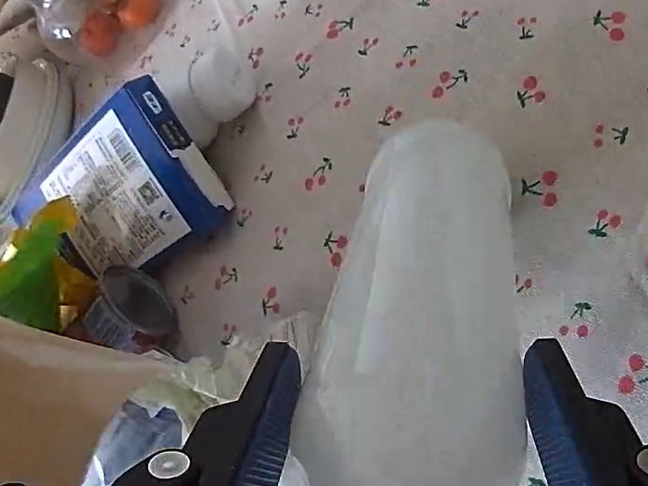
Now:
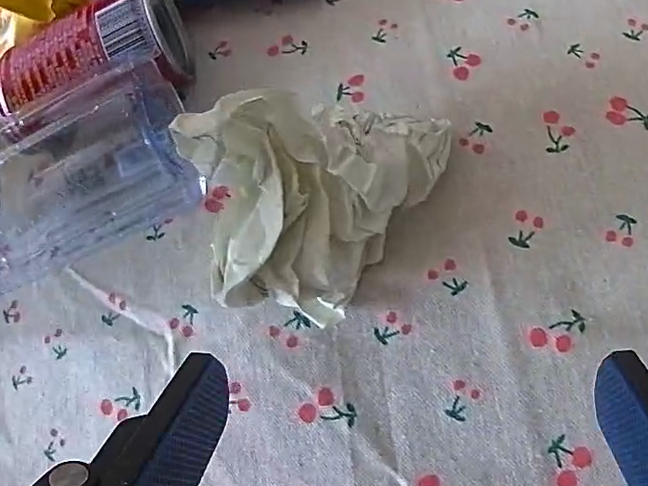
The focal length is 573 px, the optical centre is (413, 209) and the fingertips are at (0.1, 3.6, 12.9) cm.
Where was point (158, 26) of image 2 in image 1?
[129, 309]
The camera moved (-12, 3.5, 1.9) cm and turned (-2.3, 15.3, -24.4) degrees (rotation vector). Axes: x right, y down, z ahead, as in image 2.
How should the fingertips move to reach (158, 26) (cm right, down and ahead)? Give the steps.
Same point in image 1: (129, 309)
Lens distortion: too large to triangulate
Estimated depth ~ 19.7 cm
Right of the camera ~ -9.8 cm
Down from the camera ~ -7.1 cm
From the fingertips = (right, down, depth) - fingertips = (-9.8, -7.1, 19.7) - (0.1, 3.6, 12.9) = (-9.9, -10.7, 6.8) cm
Is that point where the fingertips would close? no
